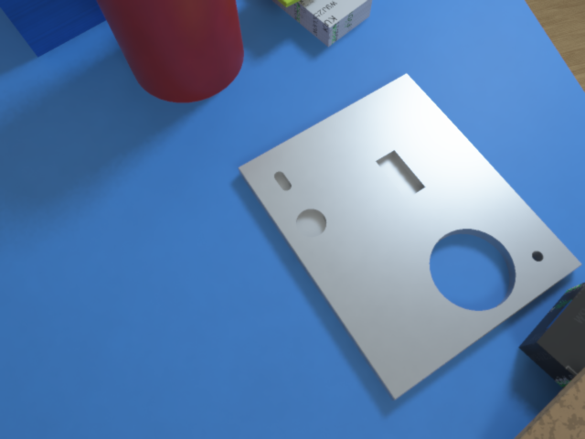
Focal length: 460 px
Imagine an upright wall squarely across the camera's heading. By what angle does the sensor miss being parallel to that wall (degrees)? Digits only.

68

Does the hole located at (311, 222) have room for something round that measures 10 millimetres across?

yep

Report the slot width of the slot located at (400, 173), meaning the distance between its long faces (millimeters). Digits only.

16

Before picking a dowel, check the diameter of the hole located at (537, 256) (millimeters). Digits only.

7

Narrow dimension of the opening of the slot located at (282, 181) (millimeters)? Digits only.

7

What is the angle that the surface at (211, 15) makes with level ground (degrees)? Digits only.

90

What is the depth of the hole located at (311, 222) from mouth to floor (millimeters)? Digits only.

5

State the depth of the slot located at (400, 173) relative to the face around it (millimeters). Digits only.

6

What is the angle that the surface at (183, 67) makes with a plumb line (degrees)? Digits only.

0

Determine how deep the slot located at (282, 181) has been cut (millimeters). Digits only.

6

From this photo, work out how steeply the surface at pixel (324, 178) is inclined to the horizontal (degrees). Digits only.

0

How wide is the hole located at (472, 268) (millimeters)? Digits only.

53

